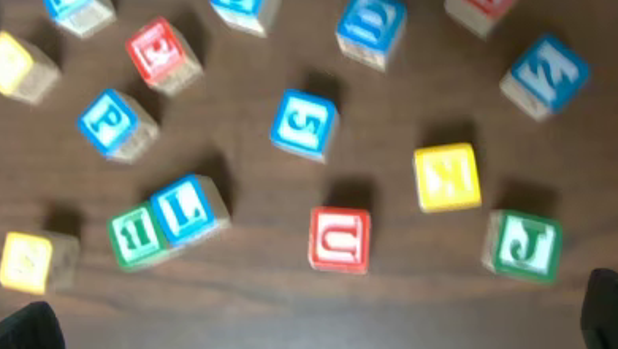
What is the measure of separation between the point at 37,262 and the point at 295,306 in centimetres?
15.4

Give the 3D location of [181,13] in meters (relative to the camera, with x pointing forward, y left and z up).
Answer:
(0.333, 0.084, 0.107)

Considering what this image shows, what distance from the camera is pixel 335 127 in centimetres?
30.3

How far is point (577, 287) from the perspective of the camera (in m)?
0.283

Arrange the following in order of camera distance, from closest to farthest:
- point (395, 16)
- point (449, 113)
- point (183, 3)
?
point (395, 16)
point (449, 113)
point (183, 3)

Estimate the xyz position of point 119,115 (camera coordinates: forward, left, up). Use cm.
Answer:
(30.2, 11.2, 3.5)

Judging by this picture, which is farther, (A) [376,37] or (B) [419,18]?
(B) [419,18]

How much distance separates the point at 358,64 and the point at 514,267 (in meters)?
0.144

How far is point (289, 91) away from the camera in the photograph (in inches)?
11.29

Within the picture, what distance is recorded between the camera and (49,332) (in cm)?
9.4

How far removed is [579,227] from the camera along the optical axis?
0.934 ft

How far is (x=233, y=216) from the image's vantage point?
0.317 meters

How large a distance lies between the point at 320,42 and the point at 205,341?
0.641ft

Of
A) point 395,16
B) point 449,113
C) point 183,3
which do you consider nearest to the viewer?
point 395,16

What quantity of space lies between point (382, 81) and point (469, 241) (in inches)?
4.16

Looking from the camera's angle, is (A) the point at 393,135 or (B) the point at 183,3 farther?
(B) the point at 183,3

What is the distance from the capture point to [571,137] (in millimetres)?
289

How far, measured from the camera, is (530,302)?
28.6 centimetres

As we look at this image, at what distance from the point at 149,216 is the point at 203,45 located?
115 millimetres

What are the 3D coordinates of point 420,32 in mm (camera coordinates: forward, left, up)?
(307, -68, 86)

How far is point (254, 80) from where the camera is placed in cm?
32.1

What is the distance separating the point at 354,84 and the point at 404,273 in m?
0.115
